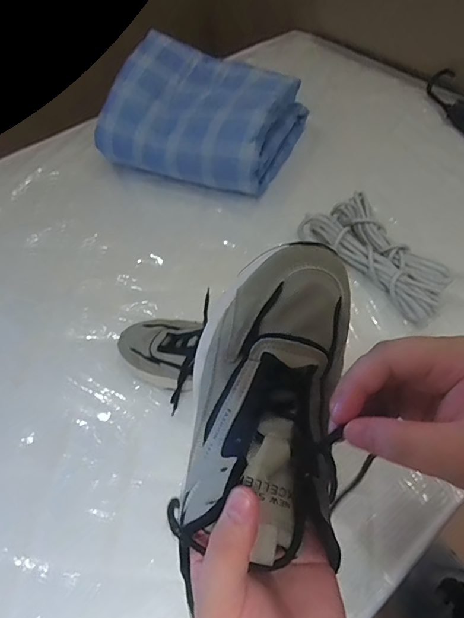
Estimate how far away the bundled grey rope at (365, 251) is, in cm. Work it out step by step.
Edges: (309, 215), (435, 312)
Real size ~ 27.9 cm
Size in the image = sqrt((435 - 309)**2 + (312 - 215)**2) = 159 px
Focal length ~ 410 px
Distance = focal length * real size / size in the image = 410 * 27.9 / 159 = 71.9 cm
